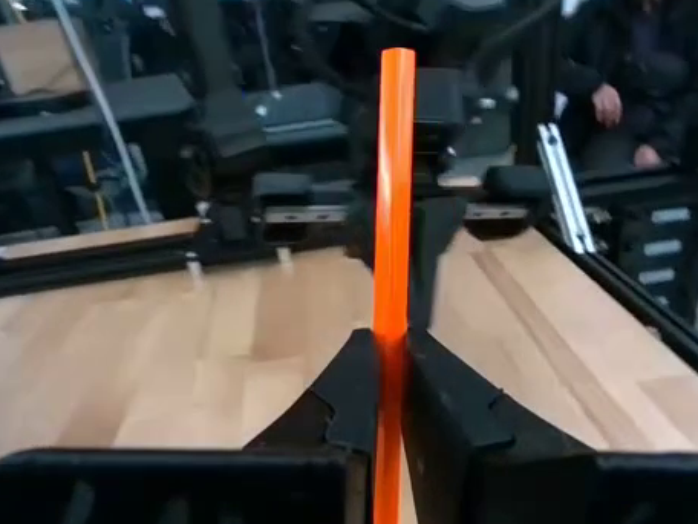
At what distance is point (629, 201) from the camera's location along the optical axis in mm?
611

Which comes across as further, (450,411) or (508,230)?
(508,230)

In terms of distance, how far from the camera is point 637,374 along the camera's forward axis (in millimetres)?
358

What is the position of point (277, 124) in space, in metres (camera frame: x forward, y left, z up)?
(0.878, 0.126, 0.242)

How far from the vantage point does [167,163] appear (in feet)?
2.993

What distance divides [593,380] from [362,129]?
243mm

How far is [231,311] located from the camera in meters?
0.505

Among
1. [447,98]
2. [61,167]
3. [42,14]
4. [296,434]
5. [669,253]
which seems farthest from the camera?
[61,167]

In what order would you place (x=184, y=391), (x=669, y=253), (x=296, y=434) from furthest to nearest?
(x=669, y=253) > (x=184, y=391) > (x=296, y=434)

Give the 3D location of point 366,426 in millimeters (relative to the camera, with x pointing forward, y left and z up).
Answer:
(64, -2, -21)

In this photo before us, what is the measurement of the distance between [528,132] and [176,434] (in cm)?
47.6

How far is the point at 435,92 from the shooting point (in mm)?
272

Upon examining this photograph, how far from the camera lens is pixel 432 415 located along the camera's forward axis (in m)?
0.075

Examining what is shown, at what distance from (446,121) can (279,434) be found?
23.8cm

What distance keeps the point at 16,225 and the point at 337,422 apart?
13.056 feet

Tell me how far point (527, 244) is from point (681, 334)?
0.199 m

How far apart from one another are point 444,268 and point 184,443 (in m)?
0.309

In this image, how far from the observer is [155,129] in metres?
0.876

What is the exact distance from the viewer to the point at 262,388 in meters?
0.395

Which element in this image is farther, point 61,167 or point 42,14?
point 61,167

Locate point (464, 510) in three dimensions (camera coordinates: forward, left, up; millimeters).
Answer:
(63, -15, -32)

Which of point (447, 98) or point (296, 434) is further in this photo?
point (447, 98)

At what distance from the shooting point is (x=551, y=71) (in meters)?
0.533
